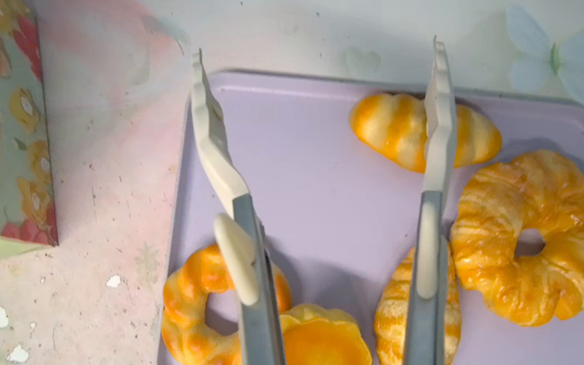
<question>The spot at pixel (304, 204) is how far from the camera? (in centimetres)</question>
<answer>Maybe 33.5 cm.</answer>
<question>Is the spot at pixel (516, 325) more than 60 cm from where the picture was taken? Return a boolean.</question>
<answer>False</answer>
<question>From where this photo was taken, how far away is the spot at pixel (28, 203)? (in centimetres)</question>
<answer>32.4 cm.</answer>
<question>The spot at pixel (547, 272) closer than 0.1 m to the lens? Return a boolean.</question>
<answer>False</answer>
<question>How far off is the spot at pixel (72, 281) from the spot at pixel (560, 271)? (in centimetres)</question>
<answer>About 40.7 cm.</answer>
